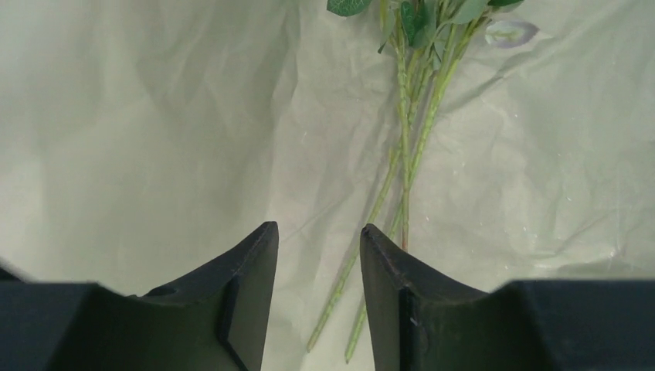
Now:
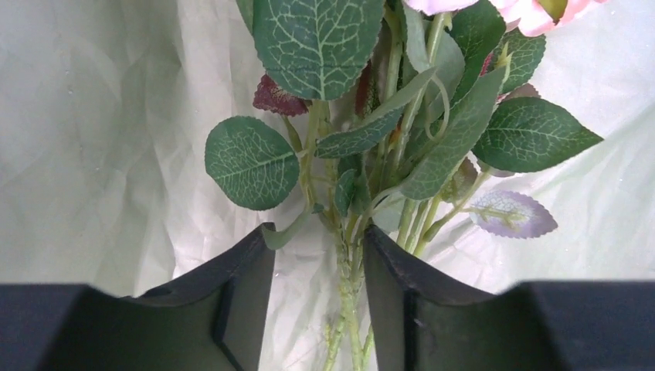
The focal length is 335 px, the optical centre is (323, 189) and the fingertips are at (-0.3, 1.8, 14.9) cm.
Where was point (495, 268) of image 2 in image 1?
[512, 121]
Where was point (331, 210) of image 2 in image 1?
[397, 34]
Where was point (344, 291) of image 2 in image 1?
[403, 112]
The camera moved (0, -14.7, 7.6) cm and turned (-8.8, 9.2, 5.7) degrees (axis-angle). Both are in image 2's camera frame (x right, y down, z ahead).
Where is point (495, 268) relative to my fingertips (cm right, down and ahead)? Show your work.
In image 1: (512, 121)
Lens distortion: small
With the camera's turn undone = (512, 121) rotated by (8.8, -9.2, -5.7) degrees = (444, 57)
Parallax in y = 57 - 268 = -211 px
Pixels from centre = 57 - 189 = -132 px
Depth = (focal length * move down - pixels from centre * move ahead) / parallax = (335 * (-14.7) - (-132) * 7.6) / (-211) = (-4924.5 - (-1003.2)) / (-211) = -3921.3 / (-211) = 18.6 cm
Right of the camera = (x - centre x) * depth / focal length = (495 - 323) * 18.6 / 335 = 9.5 cm
Down from the camera = (y - centre y) * depth / focal length = (268 - 189) * 18.6 / 335 = 4.4 cm
From the fingertips = (right, down, depth) - fingertips = (9.5, 4.4, 18.6) - (-0.3, 1.8, 14.9) = (9.8, 2.6, 3.7) cm
Would closing now pinch that exact spot? no
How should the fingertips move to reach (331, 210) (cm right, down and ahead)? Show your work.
In image 1: (397, 34)
Lens distortion: small
With the camera's turn undone = (397, 34) rotated by (8.8, -9.2, -5.7) degrees = (327, -34)
Parallax in y = -34 - 210 = -244 px
Pixels from centre = -34 - 189 = -223 px
Depth = (focal length * move down - pixels from centre * move ahead) / parallax = (335 * (-14.7) - (-223) * 7.6) / (-244) = (-4924.5 - (-1694.8)) / (-244) = -3229.7 / (-244) = 13.2 cm
Right of the camera = (x - centre x) * depth / focal length = (331 - 323) * 13.2 / 335 = 0.3 cm
Down from the camera = (y - centre y) * depth / focal length = (210 - 189) * 13.2 / 335 = 0.8 cm
From the fingertips = (right, down, depth) - fingertips = (0.3, 0.8, 13.2) - (-0.3, 1.8, 14.9) = (0.6, -1.0, -1.7) cm
Would closing now pinch that exact spot? no
